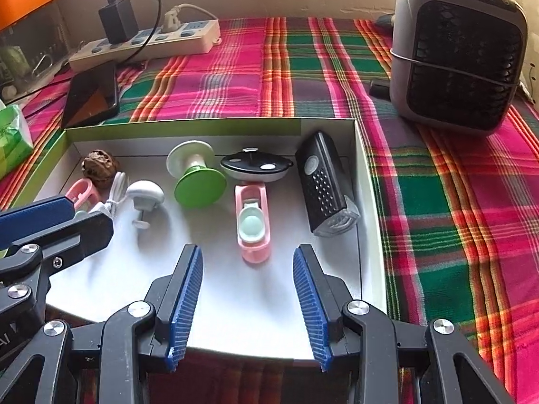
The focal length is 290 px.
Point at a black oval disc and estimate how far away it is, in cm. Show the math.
Position in the image: (256, 165)
Opposite edges: (221, 165), (293, 165)
Apparent size = 293 − 221 = 72 px
Real size ≈ 4.6 cm
Depth = focal length × real size / apparent size = 290 × 4.6 / 72 = 18.5 cm
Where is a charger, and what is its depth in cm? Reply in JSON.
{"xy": [119, 21], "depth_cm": 36.4}
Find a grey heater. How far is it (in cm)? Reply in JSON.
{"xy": [459, 50], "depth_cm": 15.8}
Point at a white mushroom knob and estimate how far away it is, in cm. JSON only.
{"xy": [145, 193], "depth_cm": 17.9}
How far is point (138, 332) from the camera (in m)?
0.07
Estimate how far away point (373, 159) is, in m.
0.20
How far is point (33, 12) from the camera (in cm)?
37.6
